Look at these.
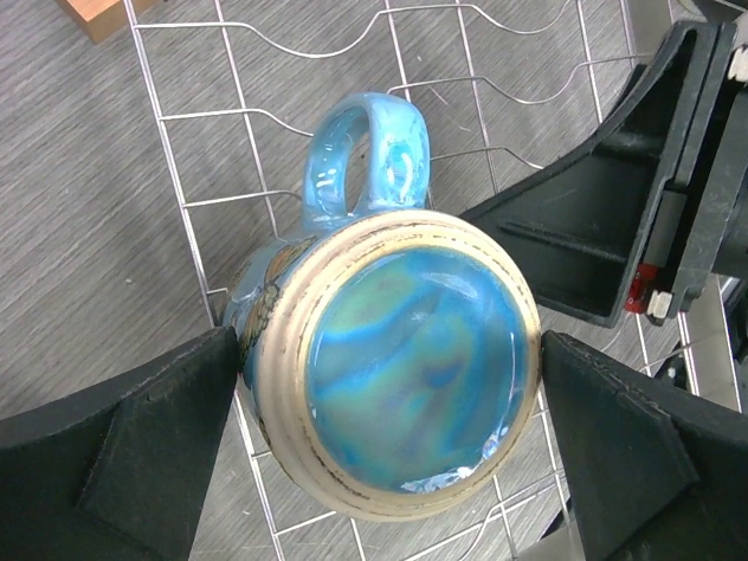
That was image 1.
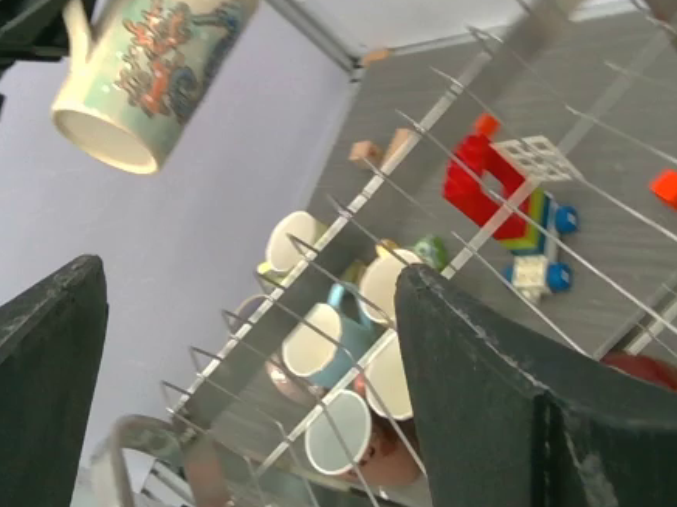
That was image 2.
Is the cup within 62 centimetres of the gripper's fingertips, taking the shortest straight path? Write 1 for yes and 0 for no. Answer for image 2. 1
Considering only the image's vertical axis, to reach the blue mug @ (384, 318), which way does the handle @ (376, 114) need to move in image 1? down
